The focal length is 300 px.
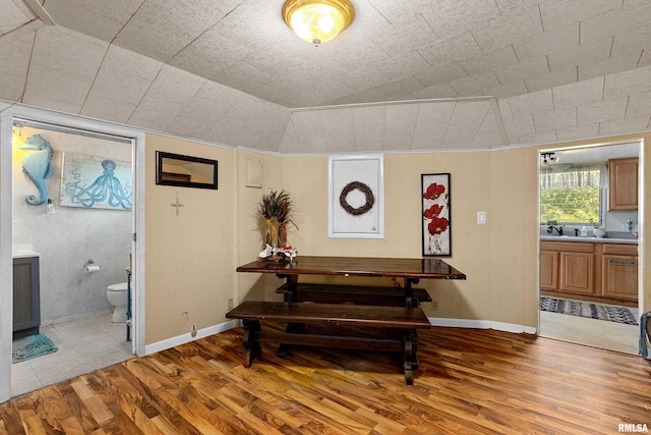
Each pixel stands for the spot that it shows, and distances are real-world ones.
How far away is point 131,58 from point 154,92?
0.32 m

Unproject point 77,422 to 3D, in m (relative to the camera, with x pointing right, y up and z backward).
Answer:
(-1.49, -1.23, -1.81)

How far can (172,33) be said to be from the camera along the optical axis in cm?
182

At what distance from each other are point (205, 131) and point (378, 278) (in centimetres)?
244

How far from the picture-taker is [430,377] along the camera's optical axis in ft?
7.48

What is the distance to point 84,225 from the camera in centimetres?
369

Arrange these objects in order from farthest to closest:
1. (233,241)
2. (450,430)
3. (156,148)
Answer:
1. (233,241)
2. (156,148)
3. (450,430)

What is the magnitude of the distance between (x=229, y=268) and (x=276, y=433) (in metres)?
1.88

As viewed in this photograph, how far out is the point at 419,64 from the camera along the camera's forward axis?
2.20 metres

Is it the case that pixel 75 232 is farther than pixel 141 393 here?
Yes

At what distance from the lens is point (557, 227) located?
16.2ft

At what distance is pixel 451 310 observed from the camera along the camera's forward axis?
11.0ft

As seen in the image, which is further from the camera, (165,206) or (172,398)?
(165,206)

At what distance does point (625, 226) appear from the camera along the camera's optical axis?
439 centimetres

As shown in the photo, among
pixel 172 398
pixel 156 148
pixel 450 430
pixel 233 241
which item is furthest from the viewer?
pixel 233 241

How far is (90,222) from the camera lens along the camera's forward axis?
3730mm

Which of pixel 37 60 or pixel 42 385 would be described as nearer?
pixel 37 60

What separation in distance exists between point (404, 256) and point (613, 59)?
2.34 meters

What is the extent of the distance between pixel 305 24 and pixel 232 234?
2.28 m

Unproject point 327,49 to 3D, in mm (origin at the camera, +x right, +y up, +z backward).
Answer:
(10, 1134, -2029)

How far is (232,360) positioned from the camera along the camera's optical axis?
2.58 metres

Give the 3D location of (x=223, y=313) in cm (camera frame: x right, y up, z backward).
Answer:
(-110, -103, -324)

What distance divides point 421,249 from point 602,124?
76.8 inches
